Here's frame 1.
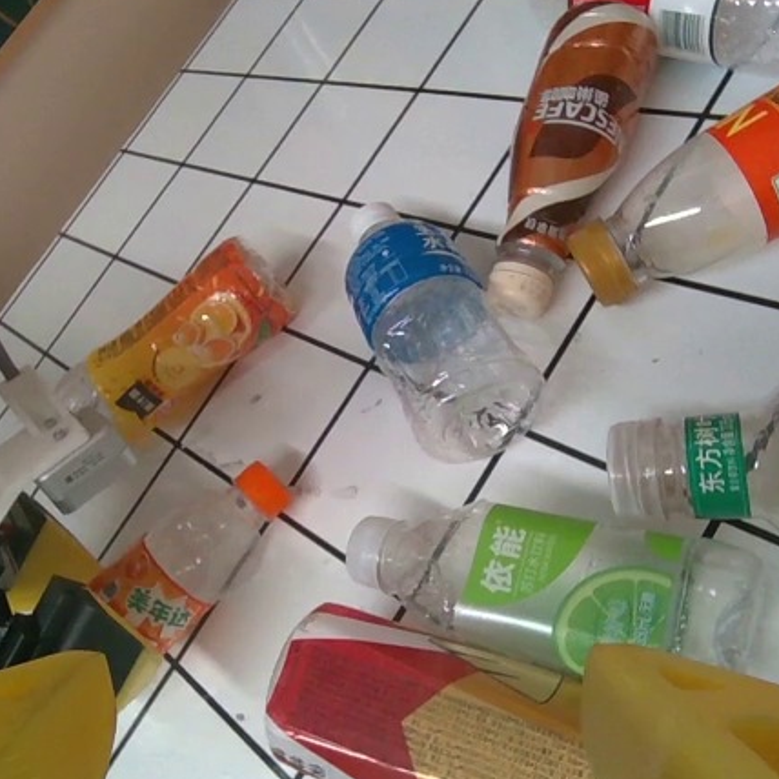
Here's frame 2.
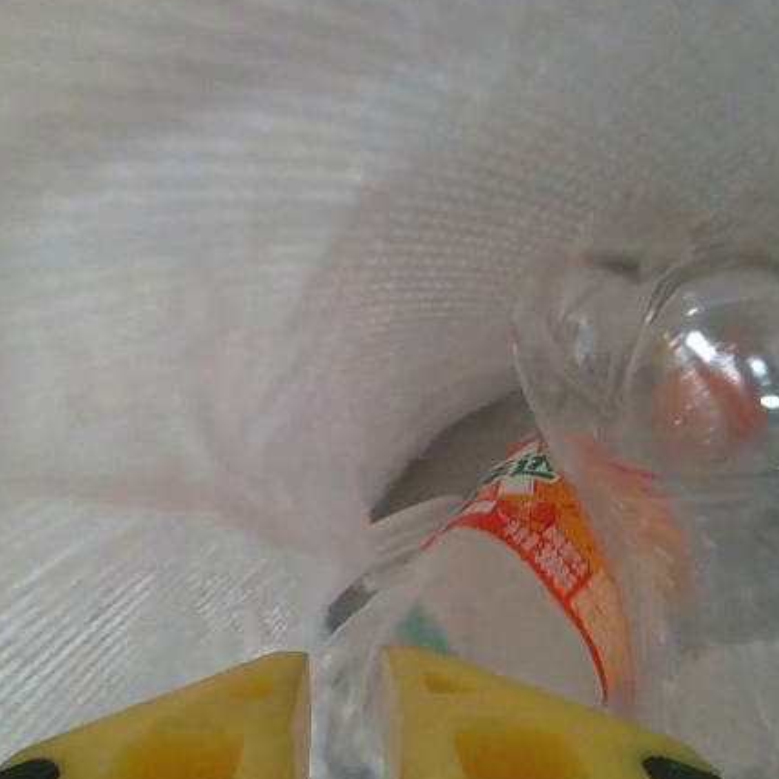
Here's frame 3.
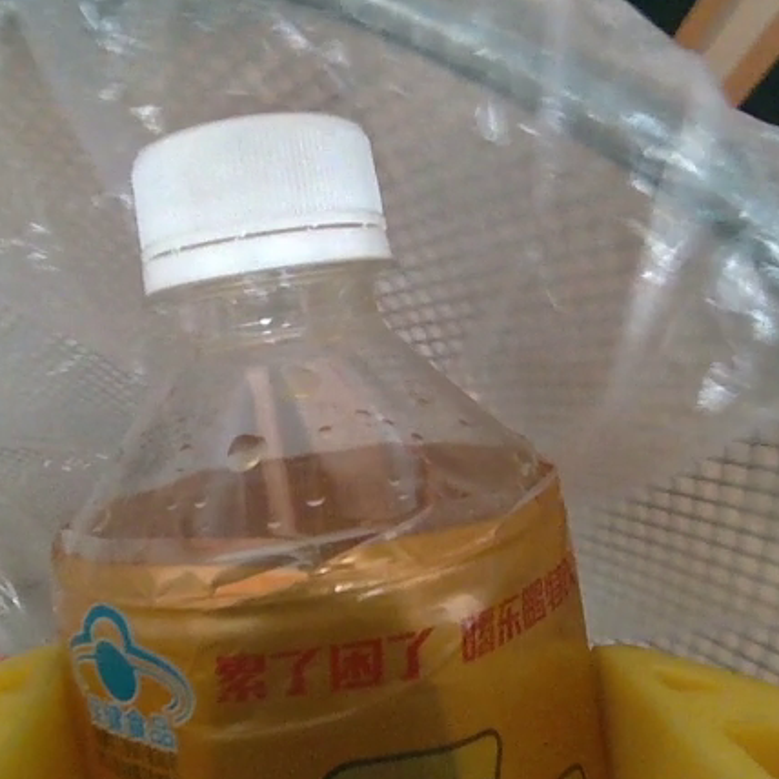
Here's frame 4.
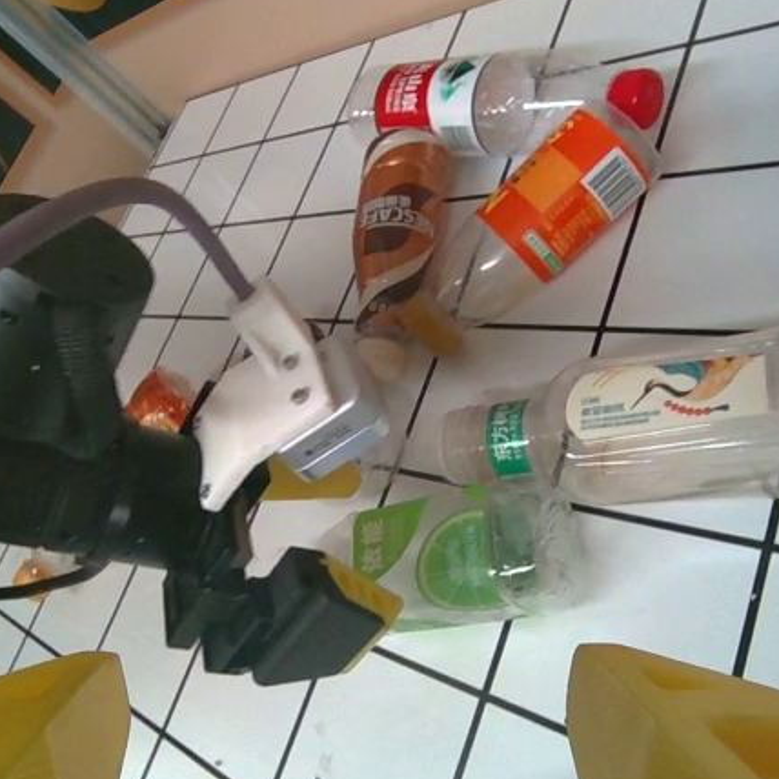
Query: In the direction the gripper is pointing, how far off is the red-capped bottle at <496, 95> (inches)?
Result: 16.5 inches
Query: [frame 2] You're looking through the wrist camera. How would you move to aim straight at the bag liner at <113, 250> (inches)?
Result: 3.8 inches left and 0.0 inches up
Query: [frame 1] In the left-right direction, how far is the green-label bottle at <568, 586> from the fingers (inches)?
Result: 3.2 inches right
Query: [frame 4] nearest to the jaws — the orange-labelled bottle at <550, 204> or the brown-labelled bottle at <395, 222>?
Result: the orange-labelled bottle
